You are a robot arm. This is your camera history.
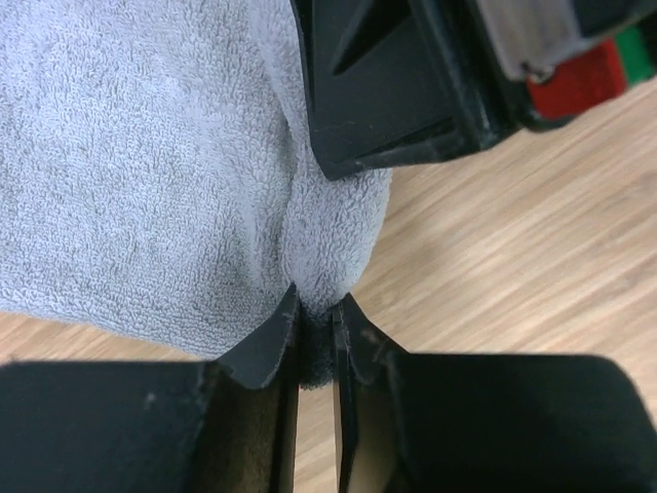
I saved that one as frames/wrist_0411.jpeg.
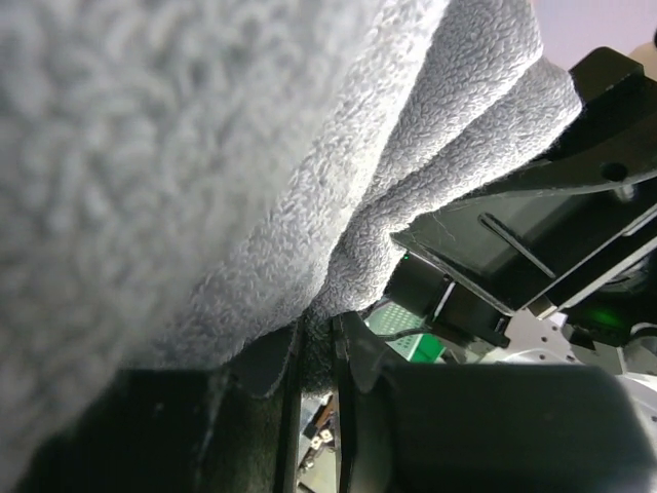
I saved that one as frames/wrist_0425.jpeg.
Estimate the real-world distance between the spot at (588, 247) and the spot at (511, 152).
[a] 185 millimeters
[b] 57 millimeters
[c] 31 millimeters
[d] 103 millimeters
b
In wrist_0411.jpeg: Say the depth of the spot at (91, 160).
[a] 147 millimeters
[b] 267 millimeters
a
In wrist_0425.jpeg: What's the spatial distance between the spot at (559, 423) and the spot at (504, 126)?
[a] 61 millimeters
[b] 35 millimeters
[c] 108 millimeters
c
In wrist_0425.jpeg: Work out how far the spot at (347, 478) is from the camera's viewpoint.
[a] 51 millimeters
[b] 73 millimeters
b
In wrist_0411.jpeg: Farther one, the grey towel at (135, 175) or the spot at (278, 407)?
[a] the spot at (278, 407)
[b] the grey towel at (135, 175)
b
